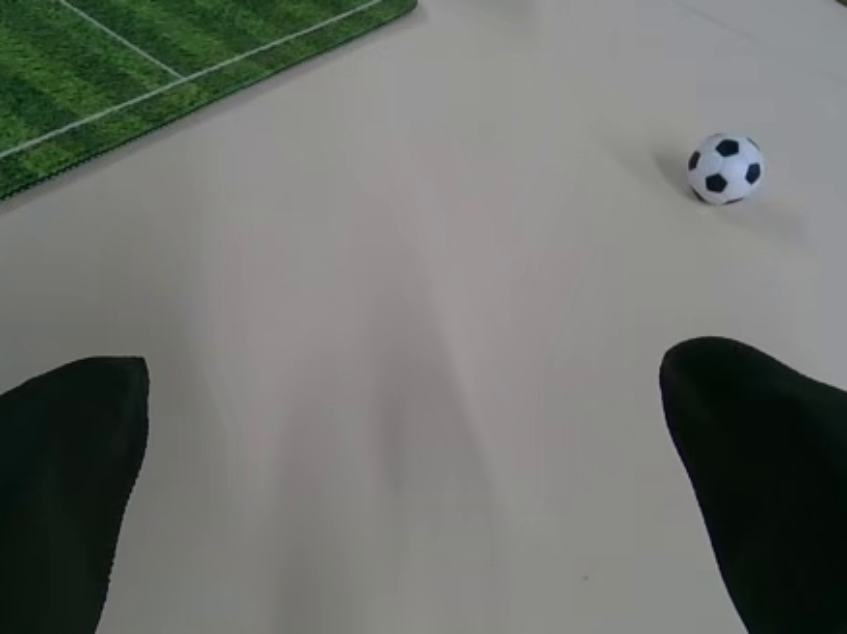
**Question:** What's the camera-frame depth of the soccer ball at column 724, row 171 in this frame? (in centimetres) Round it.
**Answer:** 25 cm

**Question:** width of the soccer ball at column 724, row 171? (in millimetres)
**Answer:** 25 mm

